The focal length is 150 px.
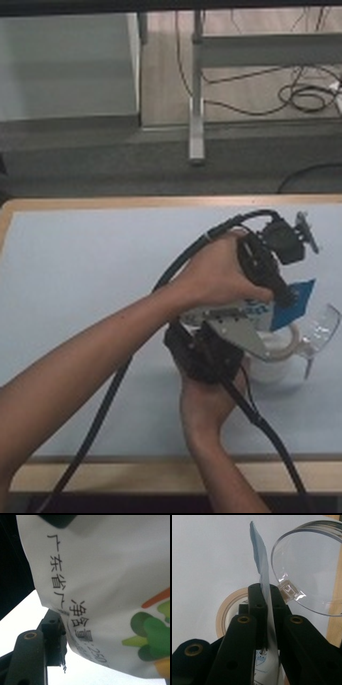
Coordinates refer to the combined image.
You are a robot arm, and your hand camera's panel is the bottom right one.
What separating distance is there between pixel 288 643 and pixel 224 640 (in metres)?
0.030

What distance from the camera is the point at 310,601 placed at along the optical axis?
0.493 ft

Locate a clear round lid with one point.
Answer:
(327,568)

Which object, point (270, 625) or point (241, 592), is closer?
point (270, 625)

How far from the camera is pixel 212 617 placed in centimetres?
24.6

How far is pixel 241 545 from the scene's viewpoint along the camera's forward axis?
26.8 centimetres

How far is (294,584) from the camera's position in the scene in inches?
6.06

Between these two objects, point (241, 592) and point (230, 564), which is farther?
point (230, 564)

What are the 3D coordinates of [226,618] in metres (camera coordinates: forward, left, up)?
(0.162, 0.033, -0.020)

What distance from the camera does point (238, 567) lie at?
26.3 centimetres

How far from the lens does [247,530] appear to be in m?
0.274

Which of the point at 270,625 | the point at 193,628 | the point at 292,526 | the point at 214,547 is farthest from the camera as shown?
the point at 292,526

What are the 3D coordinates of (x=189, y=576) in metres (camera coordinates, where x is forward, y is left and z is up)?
(0.248, 0.111, 0.039)

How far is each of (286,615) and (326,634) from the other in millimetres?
232

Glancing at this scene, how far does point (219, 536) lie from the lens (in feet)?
0.866

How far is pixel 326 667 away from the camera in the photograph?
0.052m

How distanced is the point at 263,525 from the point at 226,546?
3.10 inches

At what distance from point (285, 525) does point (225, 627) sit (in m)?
0.228
